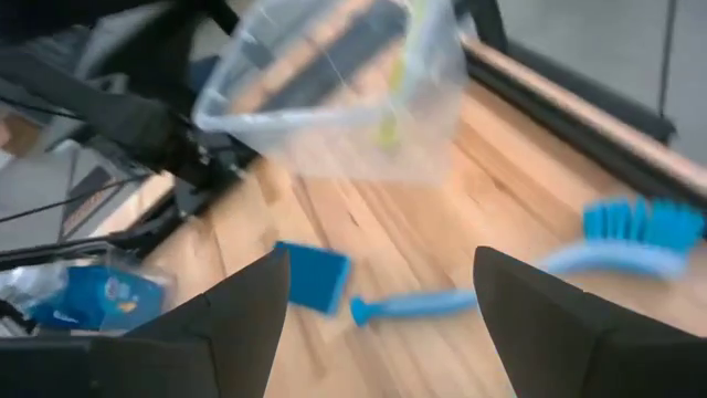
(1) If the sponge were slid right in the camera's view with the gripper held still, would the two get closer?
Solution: Yes
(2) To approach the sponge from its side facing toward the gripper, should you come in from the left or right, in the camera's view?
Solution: Right
